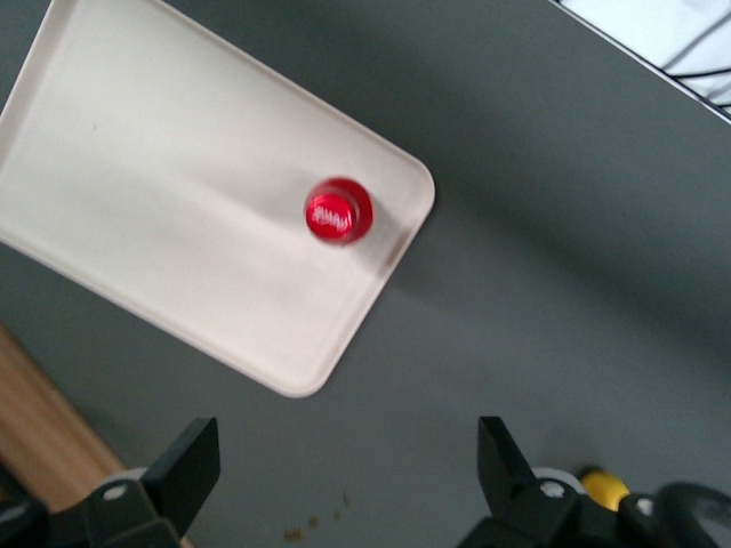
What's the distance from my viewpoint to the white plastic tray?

Approximately 41.7 cm

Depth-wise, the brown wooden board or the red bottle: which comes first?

The red bottle

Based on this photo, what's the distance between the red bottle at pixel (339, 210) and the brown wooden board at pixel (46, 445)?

Approximately 36.0 cm

